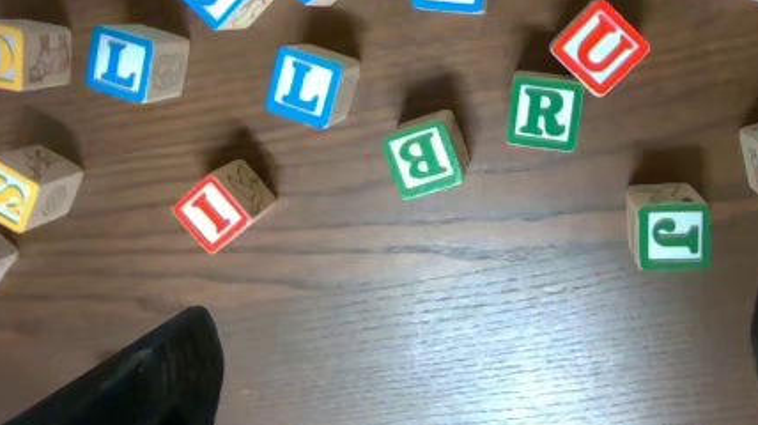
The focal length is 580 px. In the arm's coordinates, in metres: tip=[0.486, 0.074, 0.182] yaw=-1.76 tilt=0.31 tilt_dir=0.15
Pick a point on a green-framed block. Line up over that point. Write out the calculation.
Green-framed block: pixel (546, 114)
Where the gripper would land: (510, 149)
Gap right in the image ≈ 0.015 m
Gap up in the image ≈ 0.021 m
Image right, in the arm's axes = (cos(yaw), sin(yaw)) = (cos(-1.76), sin(-1.76)) = (-0.188, -0.982)
Image up, in the arm's axes = (-sin(yaw), cos(yaw)) = (0.982, -0.188)
Move = gap right * image right + gap up * image up = 0.015 * (-0.188, -0.982) + 0.021 * (0.982, -0.188) = (0.018, -0.019) m
Goal = tip + move = (0.486, 0.074) + (0.018, -0.019) = (0.504, 0.055) m
Length of the move = sqrt(0.018^2 + (-0.019)^2) = 0.026 m
Lined up to begin with (within 0.02 m)? 0.026 >= 0.02, so no
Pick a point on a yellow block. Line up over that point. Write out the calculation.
Yellow block: pixel (6, 193)
Where the gripper would land: (510, 149)
Gap right in the image ≈ -0.248 m
Gap up in the image ≈ -0.023 m
Image right, in the arm's axes = (cos(yaw), sin(yaw)) = (cos(-1.76), sin(-1.76)) = (-0.188, -0.982)
Image up, in the arm's axes = (-sin(yaw), cos(yaw)) = (0.982, -0.188)
Move = gap right * image right + gap up * image up = -0.248 * (-0.188, -0.982) + (-0.023) * (0.982, -0.188) = (0.024, 0.248) m
Goal = tip + move = (0.486, 0.074) + (0.024, 0.248) = (0.510, 0.322) m
Length of the move = sqrt(0.024^2 + 0.248^2) = 0.249 m
Lined up to begin with (within 0.02 m)? 0.249 >= 0.02, so no
